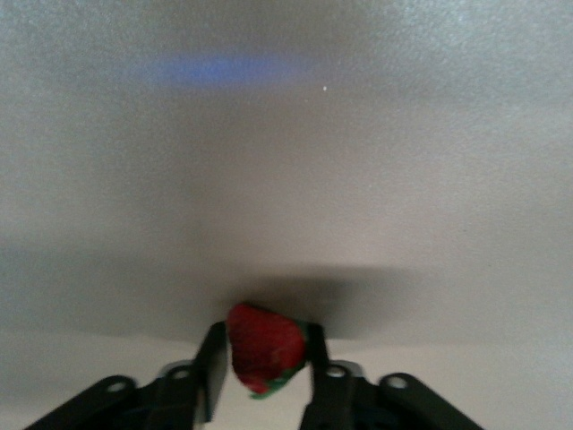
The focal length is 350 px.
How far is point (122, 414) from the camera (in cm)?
10.3
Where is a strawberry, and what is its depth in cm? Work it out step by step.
Pixel: (267, 340)
Edge pixels: (265, 310), (265, 396)
Size in pixels = 396 - 310 = 86 px
Real size: about 3.3 cm
Depth = focal length * real size / size in pixels = 350 * 3.3 / 86 = 13.4 cm
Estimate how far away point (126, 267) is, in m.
0.14
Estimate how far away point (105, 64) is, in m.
0.10
